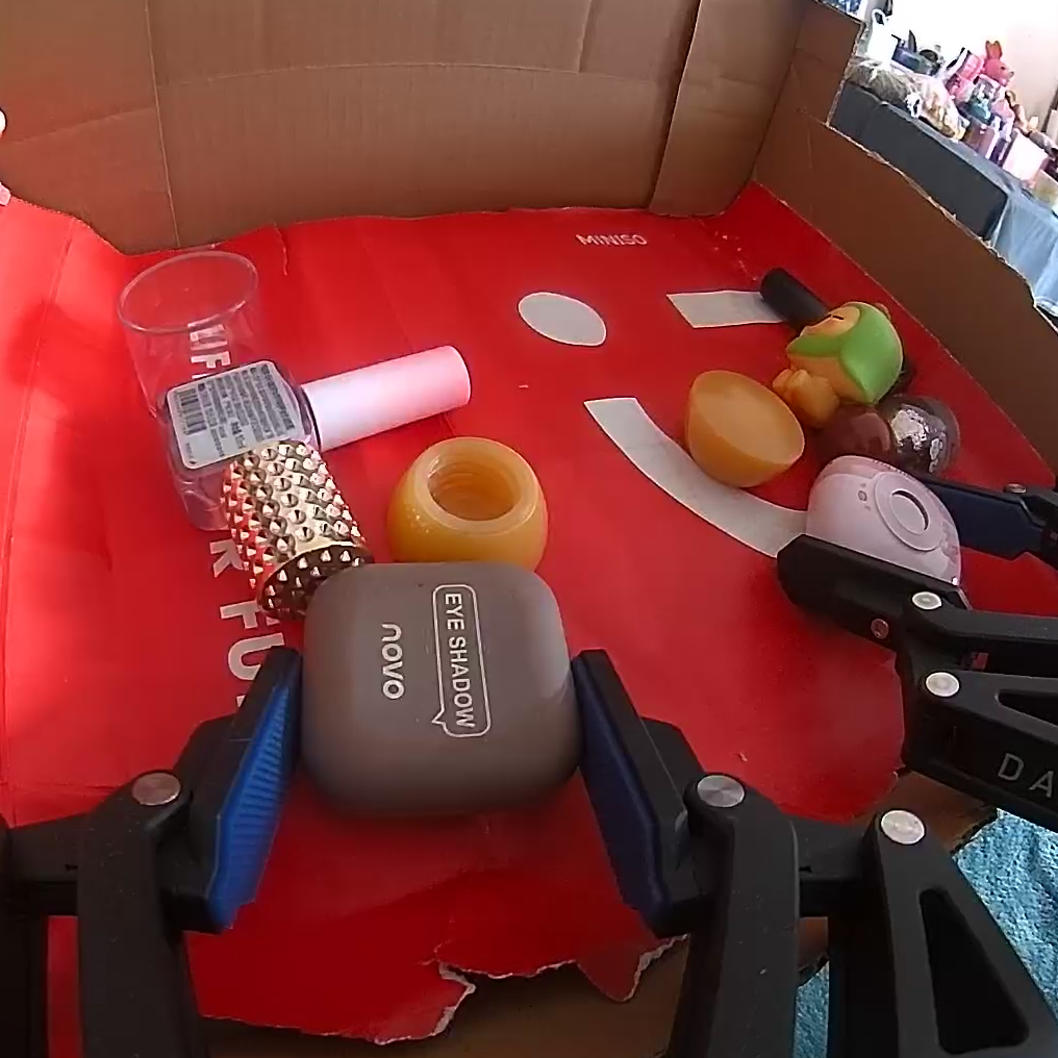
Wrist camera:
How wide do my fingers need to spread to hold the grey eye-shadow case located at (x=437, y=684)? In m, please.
Something like 0.047 metres.
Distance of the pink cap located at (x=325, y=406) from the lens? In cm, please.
I'd estimate 15.0 centimetres.
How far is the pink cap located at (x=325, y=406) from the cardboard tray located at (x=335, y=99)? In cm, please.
roughly 13.3 centimetres
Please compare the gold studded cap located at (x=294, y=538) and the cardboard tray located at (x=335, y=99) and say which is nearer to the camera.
The nearer one is the gold studded cap.
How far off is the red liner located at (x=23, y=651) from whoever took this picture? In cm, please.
About 10.9 centimetres from the camera.
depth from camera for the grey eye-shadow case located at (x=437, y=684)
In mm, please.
The depth is 105 millimetres.
